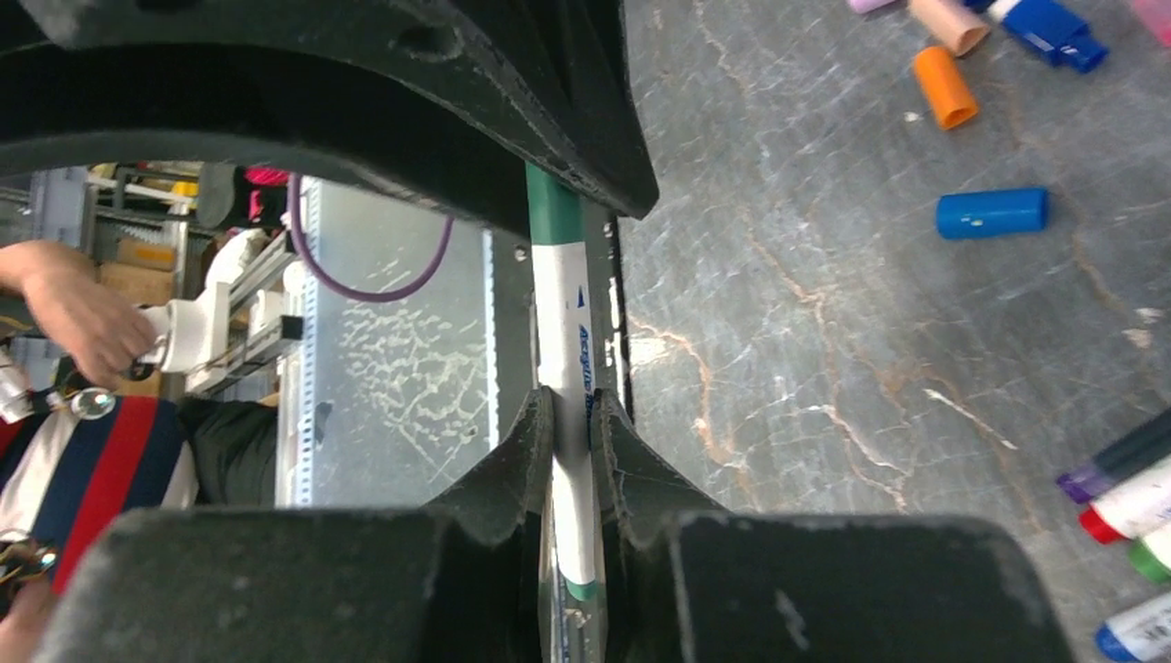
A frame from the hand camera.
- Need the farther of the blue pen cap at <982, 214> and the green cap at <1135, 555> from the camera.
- the blue pen cap
